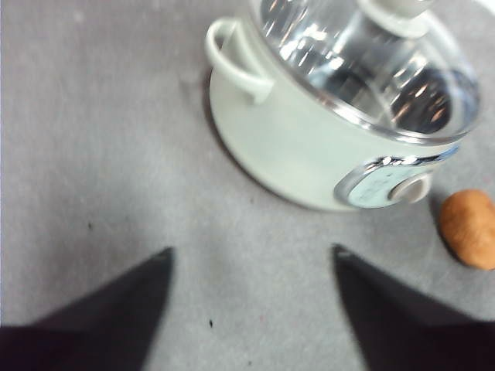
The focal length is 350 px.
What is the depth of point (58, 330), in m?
0.070
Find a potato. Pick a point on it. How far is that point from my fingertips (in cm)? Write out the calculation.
Where the fingertips would meet: at (253, 256), depth ≈ 13.3 cm
Potato: at (468, 212), depth ≈ 38.0 cm
Ahead = object depth − fingertip depth = 38.0 − 13.3 = 24.7 cm
Right of the fingertips ≈ 23.1 cm
Down from the fingertips ≈ 0.1 cm
Distance = √(ahead² + right² + down²) = √(24.7² + 23.1² + 0.1²) = 33.8 cm
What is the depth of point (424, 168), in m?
0.289
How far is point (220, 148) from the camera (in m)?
0.373
